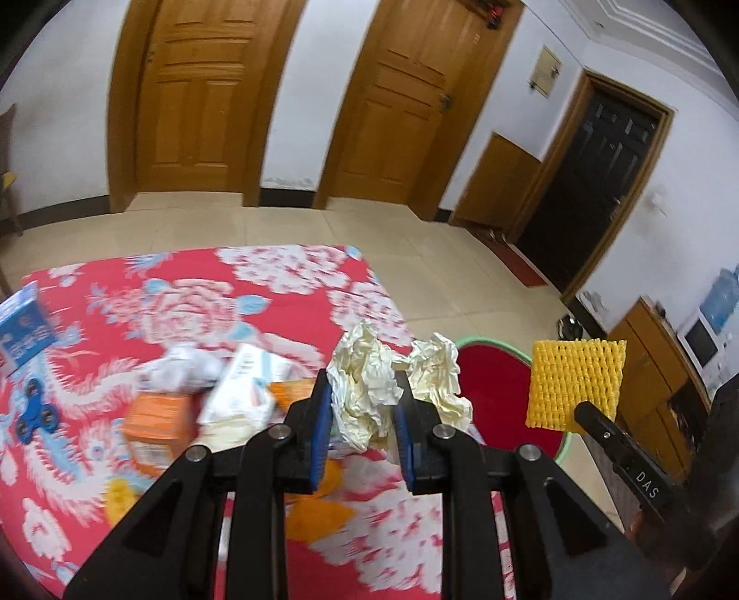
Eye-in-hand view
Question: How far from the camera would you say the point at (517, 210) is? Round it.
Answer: 2.3 m.

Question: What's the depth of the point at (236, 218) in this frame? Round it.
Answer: 1.4 m.

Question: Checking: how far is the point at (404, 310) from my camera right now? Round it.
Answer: 1.3 m.

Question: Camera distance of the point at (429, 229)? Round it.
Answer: 2.1 m.

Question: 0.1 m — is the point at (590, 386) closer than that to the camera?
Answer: No.

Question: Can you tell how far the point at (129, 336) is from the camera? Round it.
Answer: 0.2 m.

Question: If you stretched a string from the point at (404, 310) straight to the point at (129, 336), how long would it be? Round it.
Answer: 1.1 m.

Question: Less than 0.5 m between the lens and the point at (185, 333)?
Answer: Yes.

